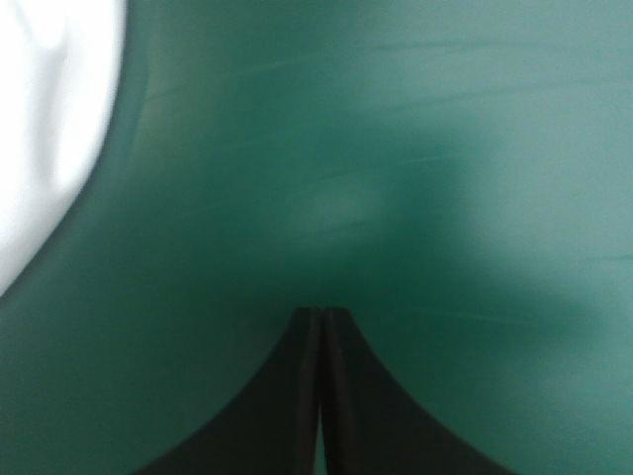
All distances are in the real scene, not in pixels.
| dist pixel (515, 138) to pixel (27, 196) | 13 centimeters |
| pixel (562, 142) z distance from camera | 11 centimeters |
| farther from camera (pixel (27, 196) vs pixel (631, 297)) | pixel (27, 196) |
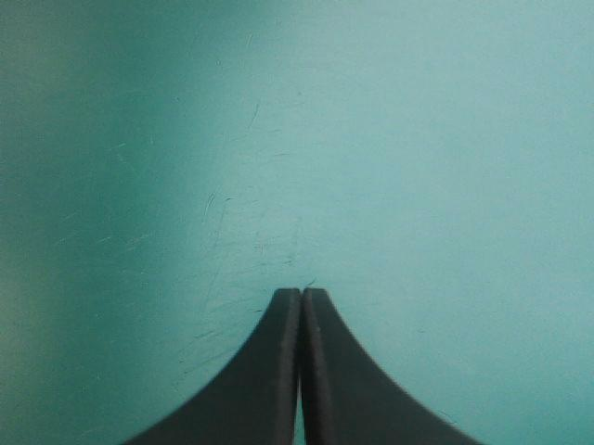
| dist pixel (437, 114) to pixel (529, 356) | 20 centimeters |
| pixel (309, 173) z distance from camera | 37 centimeters |
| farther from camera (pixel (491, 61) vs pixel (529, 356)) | pixel (491, 61) |
